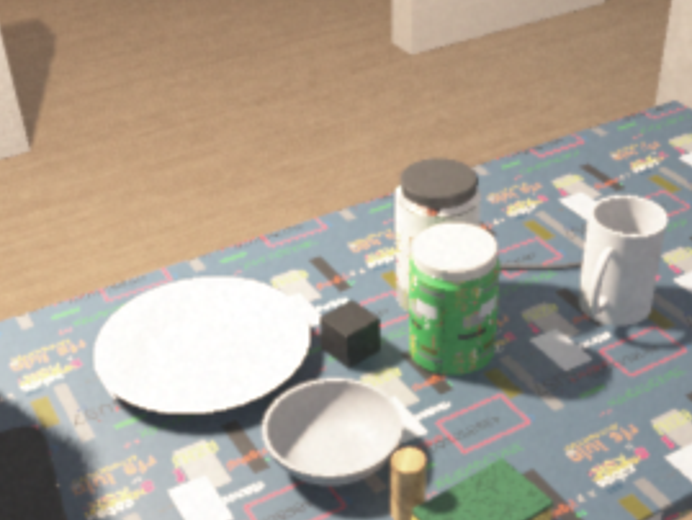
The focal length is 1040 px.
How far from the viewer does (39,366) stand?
3.453ft

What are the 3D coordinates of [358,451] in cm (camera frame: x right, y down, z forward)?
(1.2, 17.3, 93.1)

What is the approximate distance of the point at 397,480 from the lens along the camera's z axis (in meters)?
0.831

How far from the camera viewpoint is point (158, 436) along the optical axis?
0.963 metres

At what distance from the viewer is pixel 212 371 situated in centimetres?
103.0

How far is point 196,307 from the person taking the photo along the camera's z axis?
111.0 cm

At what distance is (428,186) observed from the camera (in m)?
1.021

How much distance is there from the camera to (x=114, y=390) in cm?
98.3

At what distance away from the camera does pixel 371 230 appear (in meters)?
1.239

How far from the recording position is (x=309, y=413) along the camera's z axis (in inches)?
37.82
